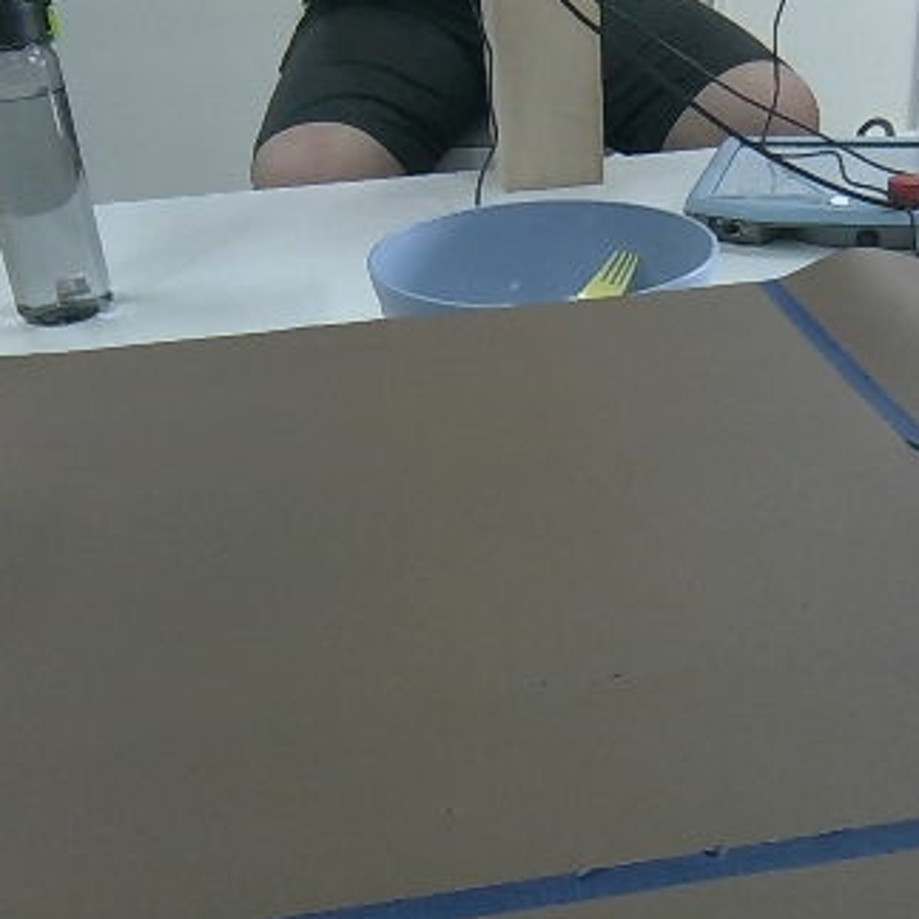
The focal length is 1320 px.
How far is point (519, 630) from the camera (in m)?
0.41
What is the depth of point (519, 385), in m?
0.57
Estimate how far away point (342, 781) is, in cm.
35.2
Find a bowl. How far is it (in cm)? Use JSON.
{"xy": [527, 248], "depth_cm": 81.6}
